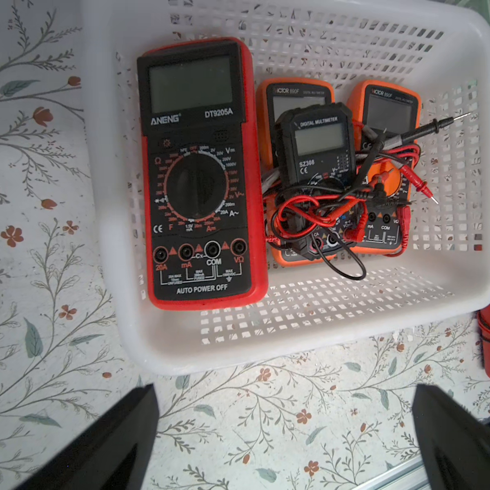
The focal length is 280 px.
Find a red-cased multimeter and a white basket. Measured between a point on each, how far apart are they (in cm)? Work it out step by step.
Red-cased multimeter: pixel (201, 164), depth ≈ 19.6 cm
White basket: pixel (424, 46), depth ≈ 27.3 cm
Difference in the image plane ≈ 23.9 cm
Depth difference = 27.3 − 19.6 = 7.7 cm
Distance = √(difference in the image plane² + depth difference²) = √(23.9² + 7.7²) = 25.1 cm
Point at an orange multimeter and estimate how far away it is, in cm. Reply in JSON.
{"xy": [384, 104], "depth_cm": 29.9}
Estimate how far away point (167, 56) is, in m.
0.203
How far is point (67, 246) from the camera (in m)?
0.259
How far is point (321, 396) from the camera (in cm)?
33.8
